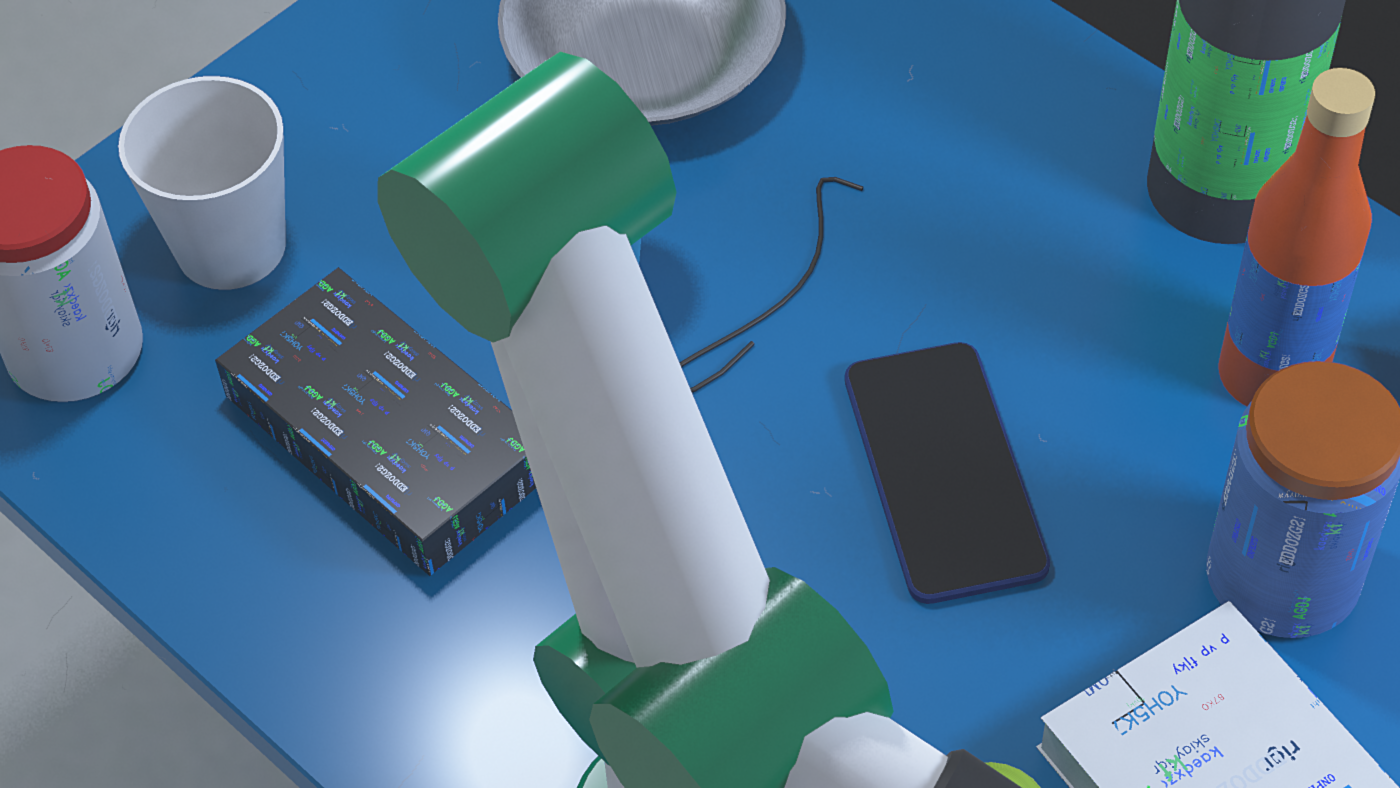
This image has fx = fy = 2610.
[INFO] nearer item, the spot at (14,532) vs the box located at (381,419): the box located at (381,419)
[INFO] depth of the jar located at (1305,498): 1.26 metres
[INFO] the spot at (1004,239) depth from viewpoint: 1.52 metres
[INFO] the bottle located at (1302,243) camera depth: 1.33 metres
[INFO] the cup located at (209,158) camera distance: 1.52 metres
[INFO] closer: the spot at (1293,771) or the spot at (278,205): the spot at (1293,771)
[INFO] the spot at (294,248) depth: 1.53 metres
